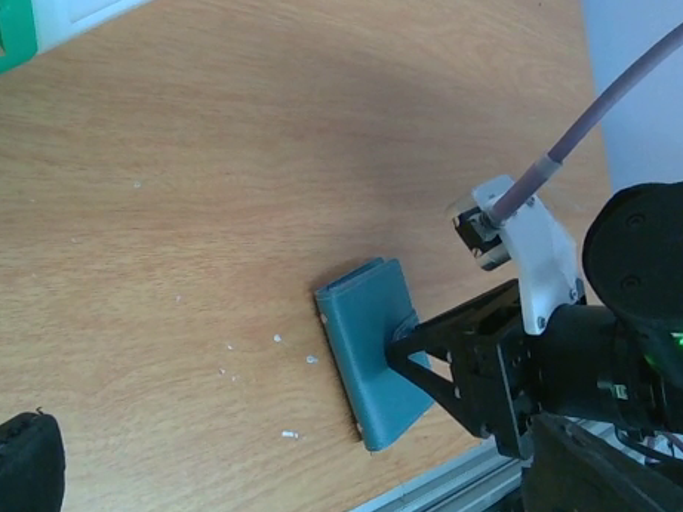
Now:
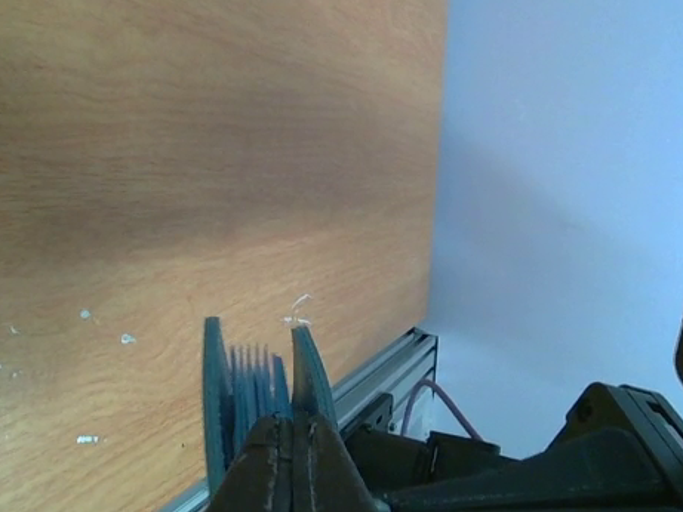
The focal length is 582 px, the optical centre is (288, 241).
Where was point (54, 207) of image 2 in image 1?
[247, 263]
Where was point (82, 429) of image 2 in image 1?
[284, 426]
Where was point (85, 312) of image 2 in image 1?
[277, 337]
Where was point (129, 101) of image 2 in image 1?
[290, 187]
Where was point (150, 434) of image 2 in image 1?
[340, 439]
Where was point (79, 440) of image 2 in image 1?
[283, 433]
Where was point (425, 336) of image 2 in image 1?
hidden
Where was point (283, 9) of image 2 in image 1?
[405, 99]
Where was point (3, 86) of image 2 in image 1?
[208, 189]
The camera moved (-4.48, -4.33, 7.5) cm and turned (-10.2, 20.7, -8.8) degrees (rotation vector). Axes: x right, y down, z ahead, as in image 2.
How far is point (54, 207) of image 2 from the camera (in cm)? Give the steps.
Match in image 1: (247, 263)
Lens distortion: small
Without the rotation = (247, 263) rotated by (10.2, -20.7, 8.8) degrees = (24, 130)
Shift in y = 130 - 207 = -77 px
Pixels from centre = 130 - 241 = -111 px
Depth = (focal length * move down - pixels from centre * move ahead) / shift = (582 * (-4.33) - (-111) * 7.5) / (-77) = (-2520.06 - (-832.5)) / (-77) = -1687.56 / (-77) = 21.9 cm
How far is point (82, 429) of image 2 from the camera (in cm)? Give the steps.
Match in image 1: (284, 426)
Lens distortion: small
Without the rotation = (284, 426) rotated by (10.2, -20.7, 8.8) degrees = (46, 307)
Shift in y = 307 - 429 = -122 px
Pixels from centre = 307 - 241 = 66 px
Depth = (focal length * move down - pixels from centre * move ahead) / shift = (582 * (-4.33) - 66 * 7.5) / (-122) = (-2520.06 - 495) / (-122) = -3015.06 / (-122) = 24.7 cm
